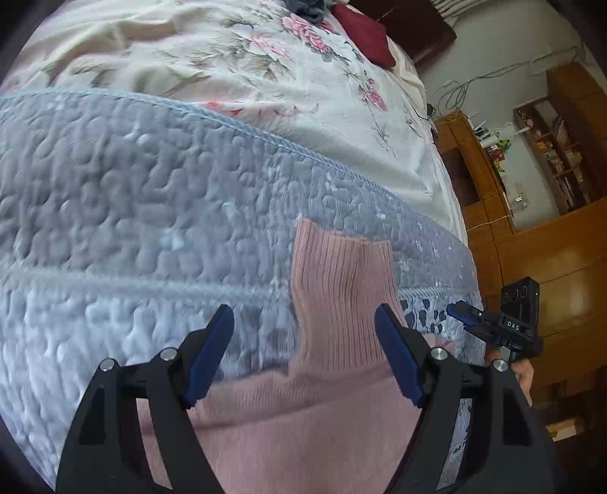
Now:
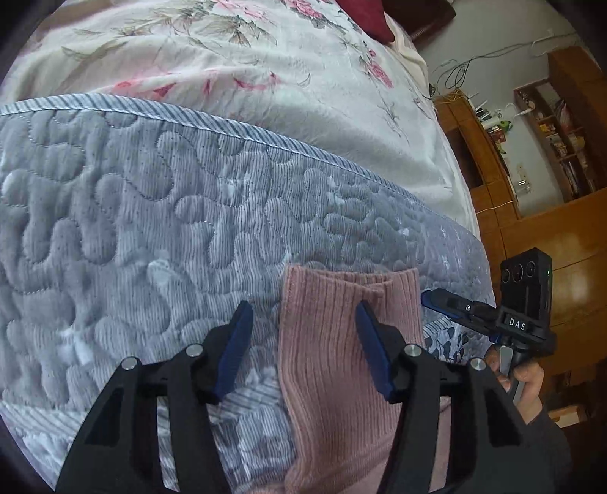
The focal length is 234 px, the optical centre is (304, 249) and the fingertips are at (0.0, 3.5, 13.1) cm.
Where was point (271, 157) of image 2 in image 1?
[293, 157]
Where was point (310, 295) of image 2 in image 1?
[312, 238]
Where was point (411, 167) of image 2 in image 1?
[393, 174]
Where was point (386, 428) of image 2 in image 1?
[367, 356]
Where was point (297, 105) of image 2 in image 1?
[309, 127]
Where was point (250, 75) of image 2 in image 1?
[282, 108]
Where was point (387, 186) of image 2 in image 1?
[369, 184]
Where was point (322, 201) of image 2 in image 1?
[322, 187]
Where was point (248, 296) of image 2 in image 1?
[276, 234]
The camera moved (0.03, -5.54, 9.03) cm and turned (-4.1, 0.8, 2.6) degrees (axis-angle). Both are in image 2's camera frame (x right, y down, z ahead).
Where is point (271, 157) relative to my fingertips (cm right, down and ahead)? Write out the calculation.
Same point in image 1: (293, 157)
Lens distortion: too large to triangulate
Depth by eye ≈ 13.8 cm
Right of the camera ≈ -2.1 cm
Down from the camera ≈ -5.8 cm
From the fingertips = (right, down, depth) - fingertips = (-2.1, -5.8, 13.8) - (0.0, 3.5, 13.1) = (-2.1, -9.3, 0.7) cm
Between the fingers? no
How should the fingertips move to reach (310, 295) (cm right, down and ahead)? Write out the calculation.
Same point in image 1: (312, 238)
Lens distortion: small
Corrected for the turn = (312, 238) rotated by (4.1, -0.8, -2.6) degrees = (308, 221)
Shift in y = 221 - 295 = -74 px
Pixels from centre = 221 - 249 = -28 px
Depth = (focal length · move down - pixels from centre · move ahead) / shift = (234 · (-5.54) - (-28) · 9.03) / (-74) = (-1296.36 - (-252.84)) / (-74) = -1043.52 / (-74) = 14.1 cm
Right of the camera = (x - centre x) · depth / focal length = (310 - 304) · 14.1 / 234 = 0.4 cm
Down from the camera = (y - centre y) · depth / focal length = (295 - 249) · 14.1 / 234 = 2.8 cm
From the fingertips = (right, down, depth) - fingertips = (0.4, 2.8, 14.1) - (0.0, 3.5, 13.1) = (0.4, -0.7, 1.0) cm
Between the fingers? maybe
